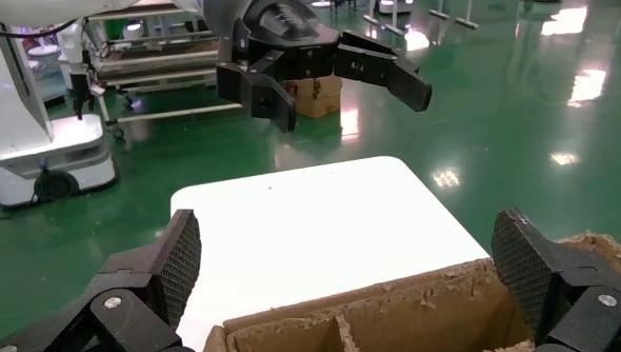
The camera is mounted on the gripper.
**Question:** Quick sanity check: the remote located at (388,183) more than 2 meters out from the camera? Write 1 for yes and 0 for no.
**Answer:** I can't answer that: there isn't a remote in the photo.

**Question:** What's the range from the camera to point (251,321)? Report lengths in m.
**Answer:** Approx. 0.38 meters

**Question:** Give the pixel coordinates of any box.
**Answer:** (413,314)

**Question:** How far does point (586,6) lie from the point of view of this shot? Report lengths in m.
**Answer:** Approx. 4.81 meters

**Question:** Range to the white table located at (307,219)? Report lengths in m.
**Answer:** Approx. 0.93 meters

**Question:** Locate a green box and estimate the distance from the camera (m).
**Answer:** I can't tell, because I don't see any green box.

